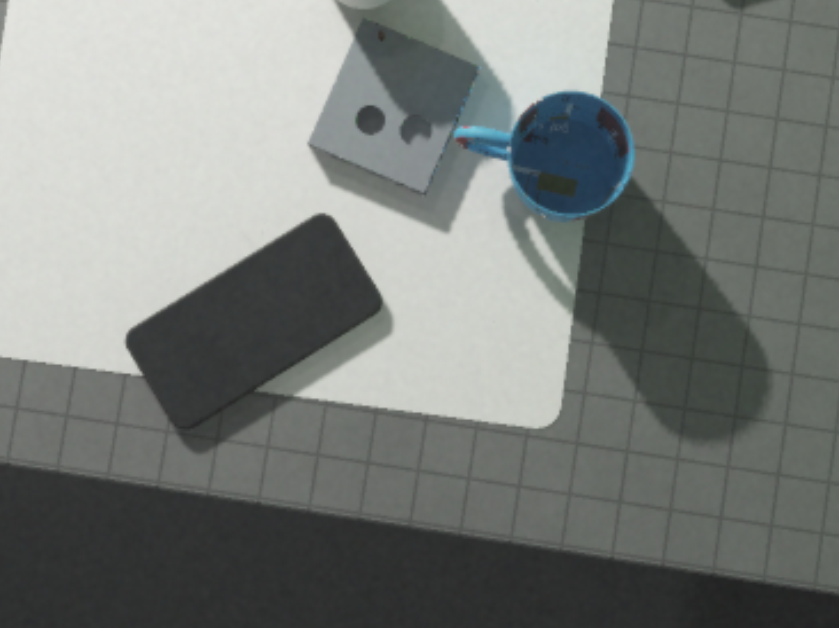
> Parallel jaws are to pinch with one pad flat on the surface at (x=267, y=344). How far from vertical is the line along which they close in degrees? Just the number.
0
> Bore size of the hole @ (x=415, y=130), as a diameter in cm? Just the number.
2
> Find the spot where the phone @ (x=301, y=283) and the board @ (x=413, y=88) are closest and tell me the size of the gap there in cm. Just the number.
4
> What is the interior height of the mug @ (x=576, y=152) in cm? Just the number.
6
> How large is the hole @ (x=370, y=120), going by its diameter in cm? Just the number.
2
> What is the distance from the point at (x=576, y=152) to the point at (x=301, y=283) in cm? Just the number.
19
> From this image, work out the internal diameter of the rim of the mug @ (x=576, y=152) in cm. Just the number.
7
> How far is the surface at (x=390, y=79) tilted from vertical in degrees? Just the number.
90
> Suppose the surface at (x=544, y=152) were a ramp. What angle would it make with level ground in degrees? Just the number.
0
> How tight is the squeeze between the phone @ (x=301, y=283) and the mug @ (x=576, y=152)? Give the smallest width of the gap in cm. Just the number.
9
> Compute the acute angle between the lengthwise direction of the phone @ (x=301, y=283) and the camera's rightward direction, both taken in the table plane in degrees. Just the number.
32
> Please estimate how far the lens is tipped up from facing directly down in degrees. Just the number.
4
